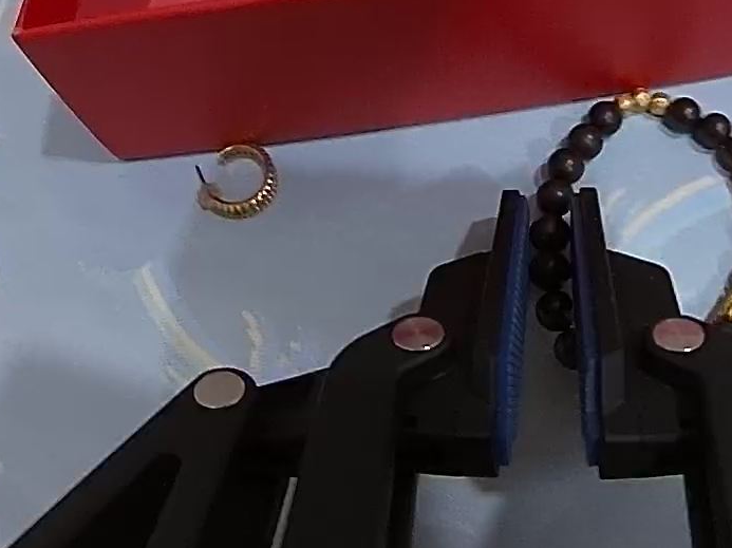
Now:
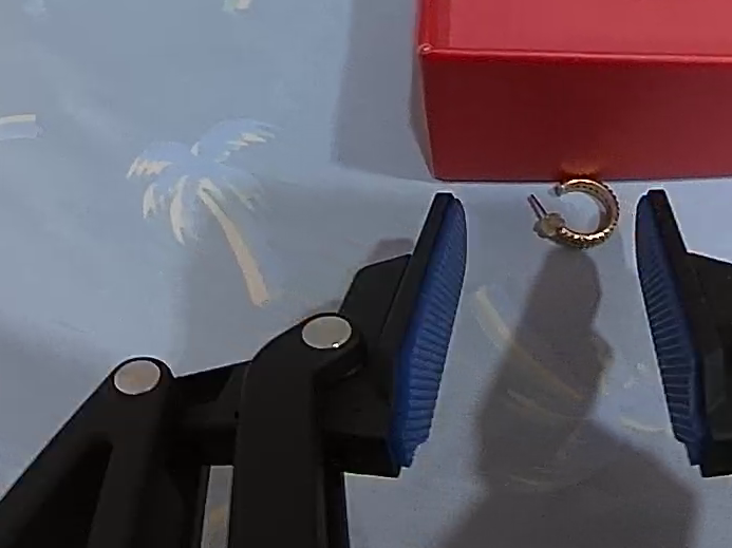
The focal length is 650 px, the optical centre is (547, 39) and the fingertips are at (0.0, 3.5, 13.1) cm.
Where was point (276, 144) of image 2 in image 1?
[5, 143]
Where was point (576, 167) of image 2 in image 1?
[237, 130]
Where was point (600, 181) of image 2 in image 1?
[258, 143]
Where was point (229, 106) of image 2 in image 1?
out of view
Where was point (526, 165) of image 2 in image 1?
[195, 134]
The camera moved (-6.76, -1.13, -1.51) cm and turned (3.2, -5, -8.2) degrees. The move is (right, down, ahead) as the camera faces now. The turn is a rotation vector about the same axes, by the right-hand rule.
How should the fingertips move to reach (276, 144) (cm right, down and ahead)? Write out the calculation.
Same point in image 1: (5, 143)
Lens distortion: too large to triangulate
Estimated depth ≈ 15.2 cm
Right of the camera ≈ -6.8 cm
Down from the camera ≈ 2.6 cm
From the fingertips = (right, down, depth) - fingertips = (-6.8, 2.6, 15.2) - (0.0, 3.5, 13.1) = (-6.8, -0.9, 2.1) cm
Would the fingertips close on that exact spot? no
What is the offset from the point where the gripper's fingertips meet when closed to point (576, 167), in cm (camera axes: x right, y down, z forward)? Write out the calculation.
Same point in image 1: (237, 130)
Lens distortion: too large to triangulate
Estimated depth ≈ 14.8 cm
Right of the camera = (x - centre x) · depth / focal length = (576 - 547) · 14.8 / 650 = 0.7 cm
Down from the camera = (y - centre y) · depth / focal length = (167 - 39) · 14.8 / 650 = 2.9 cm
From the fingertips = (right, down, depth) - fingertips = (0.7, 2.9, 14.8) - (0.0, 3.5, 13.1) = (0.7, -0.6, 1.7) cm
Would the fingertips close on that exact spot? no
